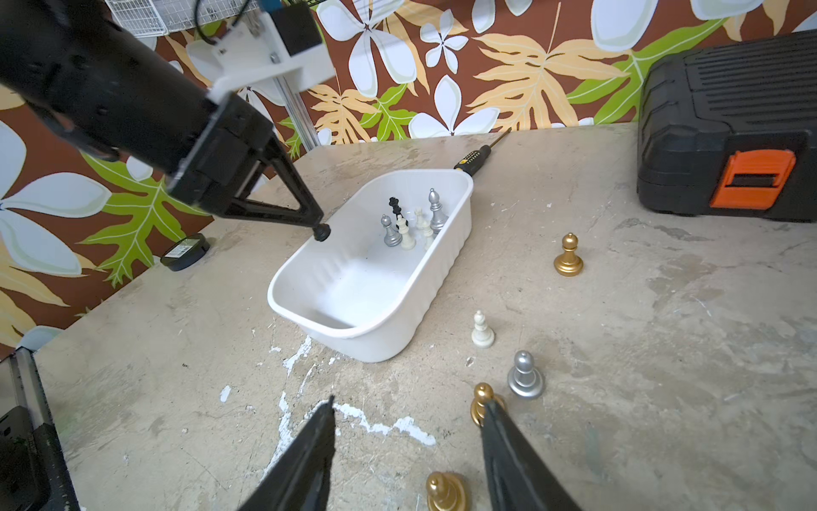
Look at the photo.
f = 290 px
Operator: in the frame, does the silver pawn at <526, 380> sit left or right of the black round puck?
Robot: Right.
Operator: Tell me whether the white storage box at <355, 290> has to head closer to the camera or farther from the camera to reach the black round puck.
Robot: Farther.
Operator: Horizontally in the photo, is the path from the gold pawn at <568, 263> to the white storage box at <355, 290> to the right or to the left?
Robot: Left.
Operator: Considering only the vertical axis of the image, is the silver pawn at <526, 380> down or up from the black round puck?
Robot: Down.
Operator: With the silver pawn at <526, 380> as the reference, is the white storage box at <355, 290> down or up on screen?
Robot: Up.
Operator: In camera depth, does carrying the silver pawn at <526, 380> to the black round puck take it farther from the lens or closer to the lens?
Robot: Farther.
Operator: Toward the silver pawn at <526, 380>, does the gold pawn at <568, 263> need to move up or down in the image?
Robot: Down.
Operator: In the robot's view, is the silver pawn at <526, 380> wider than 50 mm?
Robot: No.
